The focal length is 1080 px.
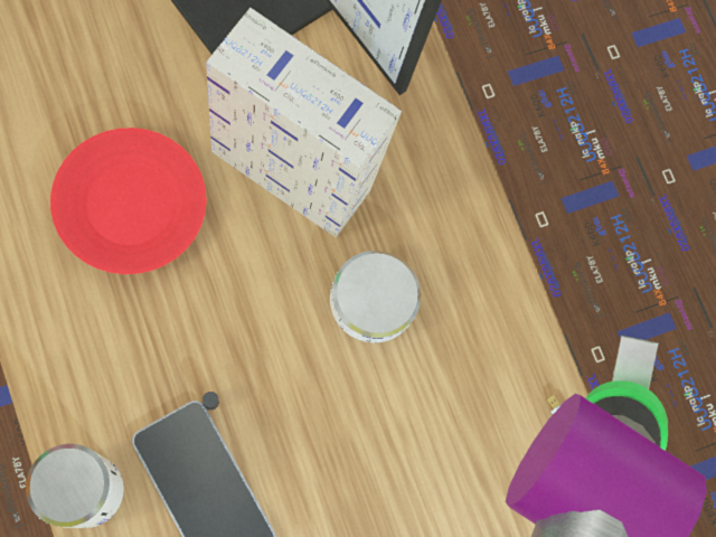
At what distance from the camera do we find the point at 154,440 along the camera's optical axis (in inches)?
39.05

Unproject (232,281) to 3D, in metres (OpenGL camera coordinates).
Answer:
(-0.122, -0.012, -1.044)

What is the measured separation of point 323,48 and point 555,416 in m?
0.648

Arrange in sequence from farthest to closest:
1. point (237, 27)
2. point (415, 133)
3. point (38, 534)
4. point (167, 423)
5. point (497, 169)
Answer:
point (497, 169)
point (38, 534)
point (415, 133)
point (167, 423)
point (237, 27)

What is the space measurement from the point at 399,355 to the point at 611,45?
1.249 meters

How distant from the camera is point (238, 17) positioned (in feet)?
3.608

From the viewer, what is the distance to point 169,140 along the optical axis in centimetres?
105.2

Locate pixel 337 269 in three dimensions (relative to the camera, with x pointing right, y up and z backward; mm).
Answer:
(-20, -1, -1058)

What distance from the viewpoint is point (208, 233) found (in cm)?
105.3

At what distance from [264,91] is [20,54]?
13.43 inches

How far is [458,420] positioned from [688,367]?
1044mm

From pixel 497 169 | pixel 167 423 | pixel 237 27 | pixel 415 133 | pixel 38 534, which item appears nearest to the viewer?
pixel 237 27

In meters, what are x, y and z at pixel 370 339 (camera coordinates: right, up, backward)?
(0.012, -0.067, -1.025)

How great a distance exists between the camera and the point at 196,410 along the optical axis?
3.289 feet

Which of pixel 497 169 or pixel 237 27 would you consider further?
pixel 497 169

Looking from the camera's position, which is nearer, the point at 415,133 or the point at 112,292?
the point at 112,292

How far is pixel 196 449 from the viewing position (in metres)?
0.994

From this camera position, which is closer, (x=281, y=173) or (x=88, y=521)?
(x=88, y=521)

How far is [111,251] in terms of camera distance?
1.028 meters

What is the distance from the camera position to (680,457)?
1.909 meters

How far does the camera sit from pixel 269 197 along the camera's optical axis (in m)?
1.068

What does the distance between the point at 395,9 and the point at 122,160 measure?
0.342 meters
